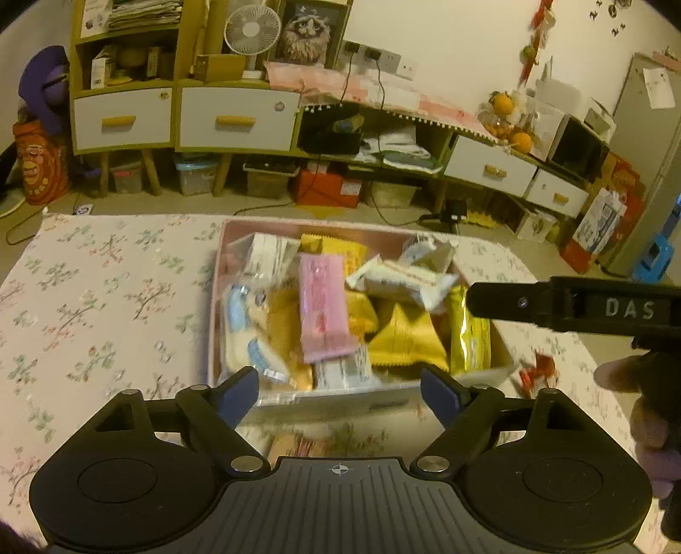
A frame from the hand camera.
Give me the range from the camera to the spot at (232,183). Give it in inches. about 40.7 inches
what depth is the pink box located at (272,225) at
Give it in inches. about 12.5 inches
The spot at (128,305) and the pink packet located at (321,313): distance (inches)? about 7.5 inches
